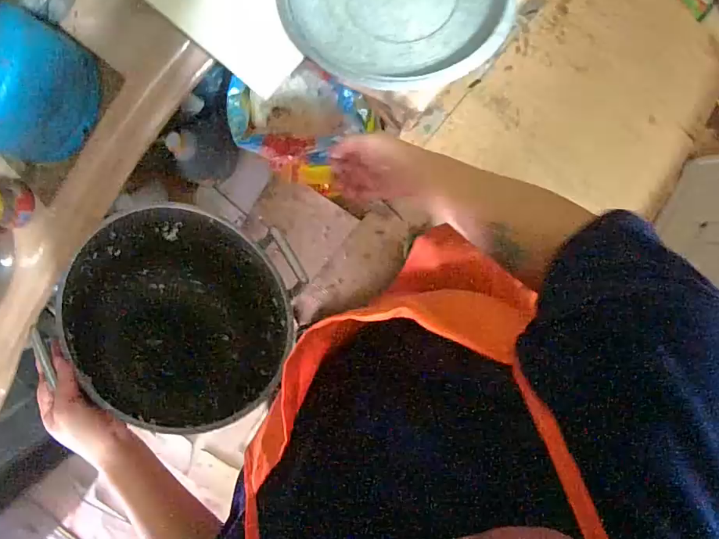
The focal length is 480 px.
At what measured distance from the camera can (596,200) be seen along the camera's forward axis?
1.213 meters

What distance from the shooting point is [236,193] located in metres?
1.146

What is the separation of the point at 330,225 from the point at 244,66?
25.09 inches

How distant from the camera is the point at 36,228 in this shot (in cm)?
67.2

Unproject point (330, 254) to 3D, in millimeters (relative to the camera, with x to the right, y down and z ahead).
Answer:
(-68, -36, 1139)

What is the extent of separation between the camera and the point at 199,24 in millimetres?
519

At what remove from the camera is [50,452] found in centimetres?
65.5

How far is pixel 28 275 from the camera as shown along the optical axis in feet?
2.229

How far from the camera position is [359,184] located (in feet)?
1.806

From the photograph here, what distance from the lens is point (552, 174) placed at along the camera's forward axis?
3.911ft

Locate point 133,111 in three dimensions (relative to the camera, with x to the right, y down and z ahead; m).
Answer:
(-0.347, -0.231, 0.647)

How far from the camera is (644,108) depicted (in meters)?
1.105

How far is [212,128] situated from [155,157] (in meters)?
0.167

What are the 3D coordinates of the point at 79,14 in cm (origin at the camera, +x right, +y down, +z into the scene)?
(-47.5, -40.5, 61.9)
